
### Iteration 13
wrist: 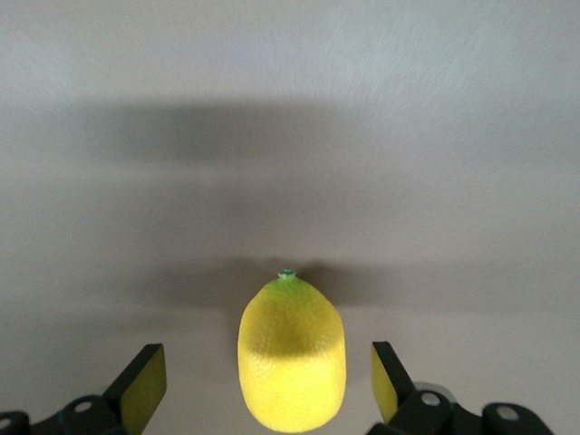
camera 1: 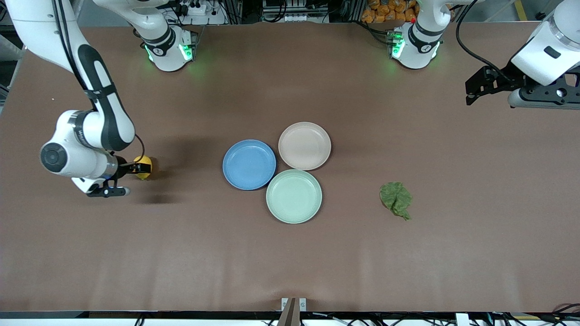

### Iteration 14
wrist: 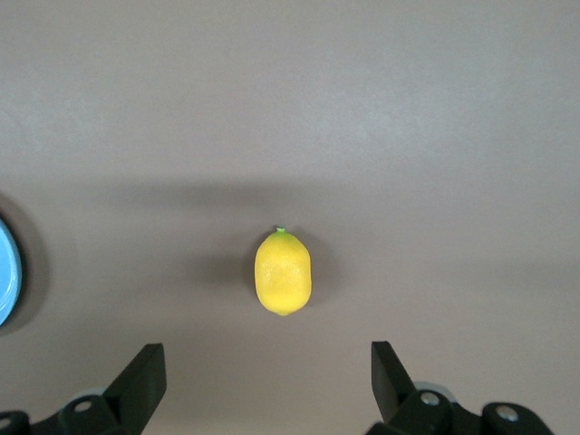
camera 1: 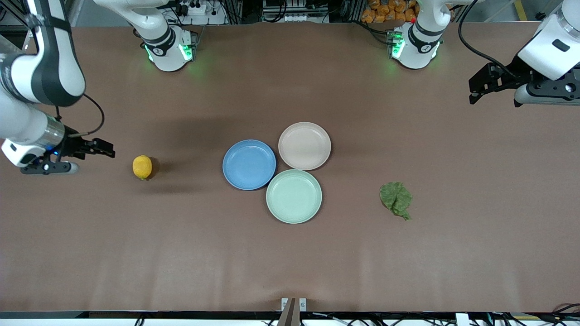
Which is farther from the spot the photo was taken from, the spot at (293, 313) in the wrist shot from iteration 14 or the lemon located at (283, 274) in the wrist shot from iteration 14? the spot at (293, 313) in the wrist shot from iteration 14
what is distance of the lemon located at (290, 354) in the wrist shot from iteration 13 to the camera 16.9 cm
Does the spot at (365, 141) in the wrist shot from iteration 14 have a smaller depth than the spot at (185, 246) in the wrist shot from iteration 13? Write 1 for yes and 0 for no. 0
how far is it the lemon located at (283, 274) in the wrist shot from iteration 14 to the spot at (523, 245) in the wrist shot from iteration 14 26.8 cm
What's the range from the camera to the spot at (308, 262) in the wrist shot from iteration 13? 21.3 cm
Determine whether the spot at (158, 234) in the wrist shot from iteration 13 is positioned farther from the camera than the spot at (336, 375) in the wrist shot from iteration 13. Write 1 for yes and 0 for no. 1
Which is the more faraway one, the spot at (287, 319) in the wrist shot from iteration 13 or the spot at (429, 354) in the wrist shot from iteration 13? the spot at (429, 354) in the wrist shot from iteration 13
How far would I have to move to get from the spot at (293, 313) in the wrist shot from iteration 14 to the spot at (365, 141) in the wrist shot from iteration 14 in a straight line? 21.3 cm
